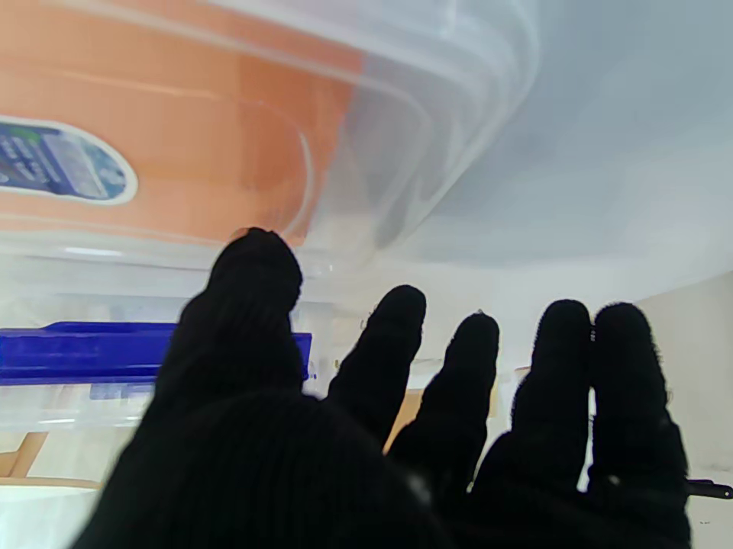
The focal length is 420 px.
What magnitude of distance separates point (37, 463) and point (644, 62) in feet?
2.086

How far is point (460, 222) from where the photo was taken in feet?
0.522

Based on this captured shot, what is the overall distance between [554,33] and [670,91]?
0.040 meters

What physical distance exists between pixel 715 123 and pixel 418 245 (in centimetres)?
10.7

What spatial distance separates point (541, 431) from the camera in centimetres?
10.2

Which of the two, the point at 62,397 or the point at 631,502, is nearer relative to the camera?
the point at 631,502

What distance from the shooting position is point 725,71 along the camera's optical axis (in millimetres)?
91

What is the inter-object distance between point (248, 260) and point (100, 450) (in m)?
0.552

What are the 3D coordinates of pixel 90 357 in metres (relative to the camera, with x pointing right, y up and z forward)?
(-0.145, -0.044, 0.234)

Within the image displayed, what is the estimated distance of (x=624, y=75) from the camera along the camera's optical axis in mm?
93

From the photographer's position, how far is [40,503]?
47.1 centimetres

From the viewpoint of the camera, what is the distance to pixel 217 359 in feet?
0.229

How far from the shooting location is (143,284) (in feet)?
0.720

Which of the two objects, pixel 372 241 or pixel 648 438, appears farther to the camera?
pixel 372 241

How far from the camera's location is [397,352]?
12.9cm

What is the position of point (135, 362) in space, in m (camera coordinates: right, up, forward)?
(-0.124, -0.048, 0.239)

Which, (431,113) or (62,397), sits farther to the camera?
(62,397)

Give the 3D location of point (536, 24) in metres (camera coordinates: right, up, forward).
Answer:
(0.035, 0.051, 0.081)

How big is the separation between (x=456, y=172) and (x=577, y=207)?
0.057m

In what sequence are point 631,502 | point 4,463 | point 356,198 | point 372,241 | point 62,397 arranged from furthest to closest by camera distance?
1. point 4,463
2. point 62,397
3. point 372,241
4. point 356,198
5. point 631,502

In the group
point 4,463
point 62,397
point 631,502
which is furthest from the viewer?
point 4,463

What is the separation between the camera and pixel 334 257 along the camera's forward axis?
184mm

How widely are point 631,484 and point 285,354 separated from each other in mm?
81
